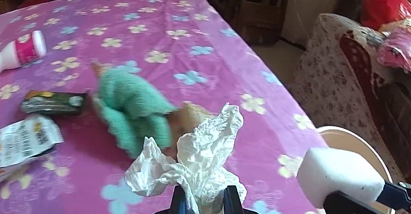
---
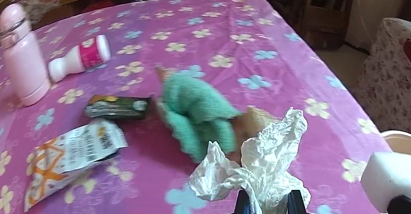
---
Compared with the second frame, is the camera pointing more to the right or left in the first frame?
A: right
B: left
A
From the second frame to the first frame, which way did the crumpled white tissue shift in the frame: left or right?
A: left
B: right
A
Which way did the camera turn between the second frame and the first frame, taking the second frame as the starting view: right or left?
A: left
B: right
B
